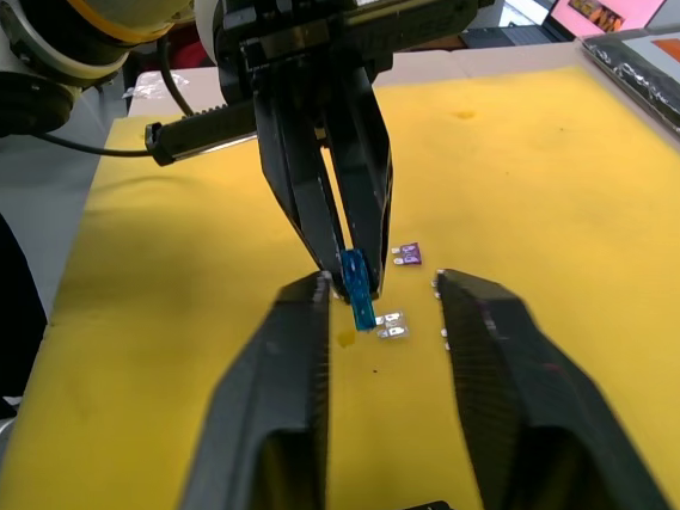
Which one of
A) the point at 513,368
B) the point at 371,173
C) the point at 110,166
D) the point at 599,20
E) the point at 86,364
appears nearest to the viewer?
the point at 513,368

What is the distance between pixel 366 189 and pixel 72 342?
0.242 m

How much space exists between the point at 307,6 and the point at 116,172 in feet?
1.065

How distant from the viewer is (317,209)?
0.126 meters

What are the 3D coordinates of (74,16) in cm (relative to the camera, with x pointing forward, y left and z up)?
(22.3, 12.7, 11.4)

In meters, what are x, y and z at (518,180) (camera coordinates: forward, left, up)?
(0.387, -0.148, 0.061)

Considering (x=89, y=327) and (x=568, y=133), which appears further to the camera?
(x=568, y=133)

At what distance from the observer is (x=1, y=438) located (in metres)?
0.346

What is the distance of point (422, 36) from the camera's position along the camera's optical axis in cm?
14.0

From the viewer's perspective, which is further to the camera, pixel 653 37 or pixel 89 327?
pixel 653 37

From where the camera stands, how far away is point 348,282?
0.115m

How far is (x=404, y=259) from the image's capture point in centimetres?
32.5

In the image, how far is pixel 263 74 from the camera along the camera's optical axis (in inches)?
5.65

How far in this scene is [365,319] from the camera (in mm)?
114

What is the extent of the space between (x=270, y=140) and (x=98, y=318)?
220 millimetres

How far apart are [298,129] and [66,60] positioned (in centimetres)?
17.6

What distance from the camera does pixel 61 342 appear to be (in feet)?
0.943

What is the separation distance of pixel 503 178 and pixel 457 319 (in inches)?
12.94

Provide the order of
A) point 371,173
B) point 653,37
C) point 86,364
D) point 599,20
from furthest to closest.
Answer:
point 599,20 > point 653,37 > point 86,364 > point 371,173

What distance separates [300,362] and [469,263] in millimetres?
272

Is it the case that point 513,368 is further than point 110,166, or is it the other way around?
point 110,166

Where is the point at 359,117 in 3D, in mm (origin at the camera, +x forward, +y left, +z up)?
(139, -6, 41)

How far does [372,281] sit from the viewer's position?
4.66 inches
